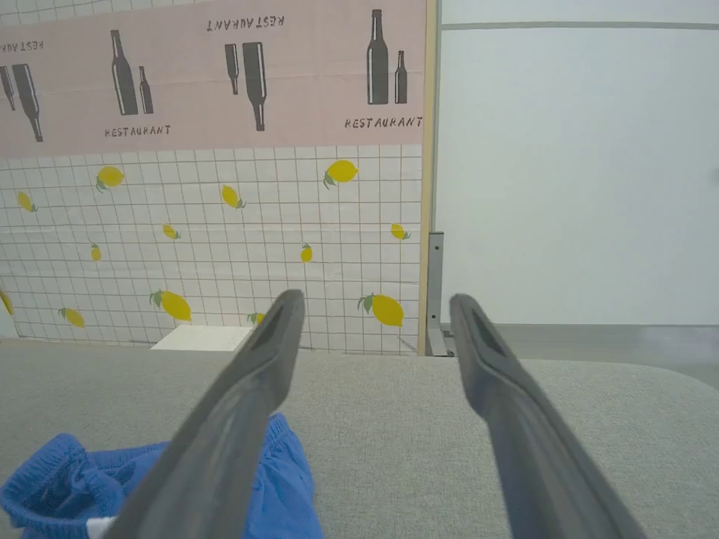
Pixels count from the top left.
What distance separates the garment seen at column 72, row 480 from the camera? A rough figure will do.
8 in

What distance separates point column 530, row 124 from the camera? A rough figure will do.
36 in

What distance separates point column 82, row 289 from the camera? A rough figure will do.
42 in

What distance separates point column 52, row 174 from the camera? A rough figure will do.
37 in

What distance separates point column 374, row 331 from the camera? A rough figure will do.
39 in

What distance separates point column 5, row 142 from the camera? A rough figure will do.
37 in

